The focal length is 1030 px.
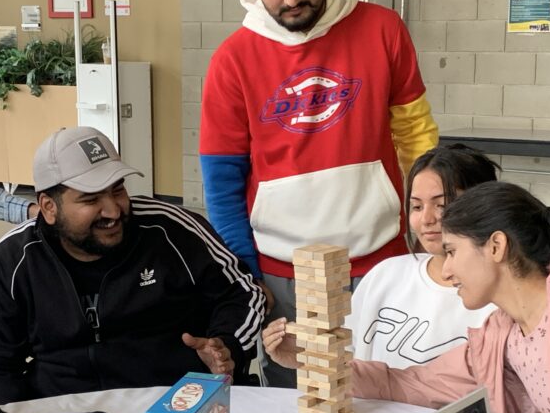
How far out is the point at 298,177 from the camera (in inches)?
102

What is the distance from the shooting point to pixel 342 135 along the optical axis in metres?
2.58

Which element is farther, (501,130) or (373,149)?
(501,130)

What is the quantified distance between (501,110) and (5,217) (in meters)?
4.41

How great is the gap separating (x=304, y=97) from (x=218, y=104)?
0.22 meters

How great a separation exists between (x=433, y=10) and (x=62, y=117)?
3.12 m

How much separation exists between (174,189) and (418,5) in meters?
2.57

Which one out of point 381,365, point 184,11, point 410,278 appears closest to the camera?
point 381,365

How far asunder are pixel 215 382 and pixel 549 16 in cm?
525

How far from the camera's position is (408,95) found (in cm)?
265

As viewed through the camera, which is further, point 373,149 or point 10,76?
point 10,76

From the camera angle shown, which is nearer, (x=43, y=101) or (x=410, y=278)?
(x=410, y=278)

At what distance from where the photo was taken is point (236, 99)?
2.61 meters

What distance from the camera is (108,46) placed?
324 inches

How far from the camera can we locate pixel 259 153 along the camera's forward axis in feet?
8.62

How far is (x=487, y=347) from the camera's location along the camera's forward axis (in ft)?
6.38

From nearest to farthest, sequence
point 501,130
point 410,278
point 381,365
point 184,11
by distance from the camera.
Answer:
point 381,365 → point 410,278 → point 501,130 → point 184,11

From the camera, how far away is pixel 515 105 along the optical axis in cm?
638

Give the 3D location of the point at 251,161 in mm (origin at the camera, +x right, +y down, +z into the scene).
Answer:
(-62, -117, 2695)

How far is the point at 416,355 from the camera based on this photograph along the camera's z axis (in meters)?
2.28

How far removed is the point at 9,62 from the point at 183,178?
177 cm

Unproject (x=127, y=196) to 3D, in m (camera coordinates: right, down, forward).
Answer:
(-0.34, -0.02, 2.37)

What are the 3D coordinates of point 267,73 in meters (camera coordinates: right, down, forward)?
(-0.02, -0.33, 2.60)
